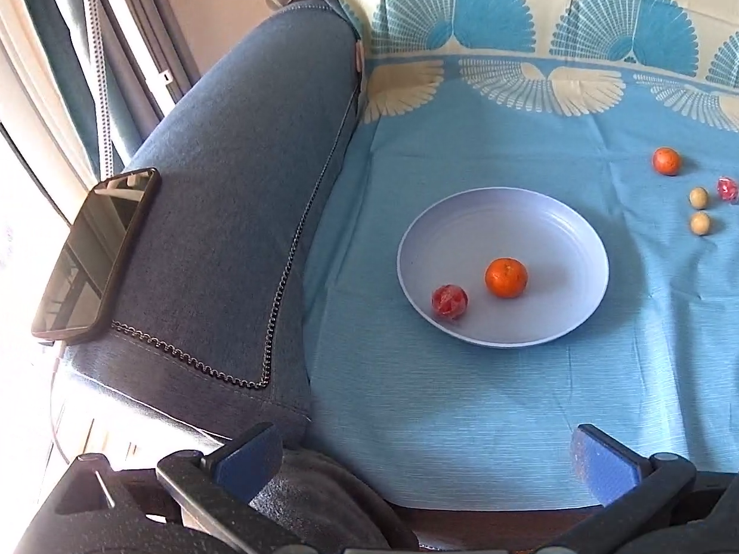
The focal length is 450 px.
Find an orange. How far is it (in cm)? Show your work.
Position in the image: (506, 275)
Opposite edges: (485, 278), (527, 278)
Span in pixels = 527 - 485 = 42 px
True span ≈ 3.8 cm
Distance = focal length · true span / span in pixels = 450 · 3.8 / 42 = 40.7 cm
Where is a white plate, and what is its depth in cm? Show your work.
Position in the image: (476, 227)
Opposite edges: (397, 267), (608, 267)
Span in pixels = 608 - 397 = 211 px
True span ≈ 19.9 cm
Distance = focal length · true span / span in pixels = 450 · 19.9 / 211 = 42.4 cm
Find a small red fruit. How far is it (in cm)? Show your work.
Position in the image: (450, 302)
Opposite edges: (431, 302), (467, 302)
Span in pixels = 467 - 431 = 36 px
True span ≈ 3.2 cm
Distance = focal length · true span / span in pixels = 450 · 3.2 / 36 = 40.0 cm
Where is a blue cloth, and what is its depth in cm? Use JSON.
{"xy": [715, 332], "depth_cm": 36.3}
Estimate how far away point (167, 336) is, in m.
0.258
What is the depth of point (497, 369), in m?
0.369
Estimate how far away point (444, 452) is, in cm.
33.7
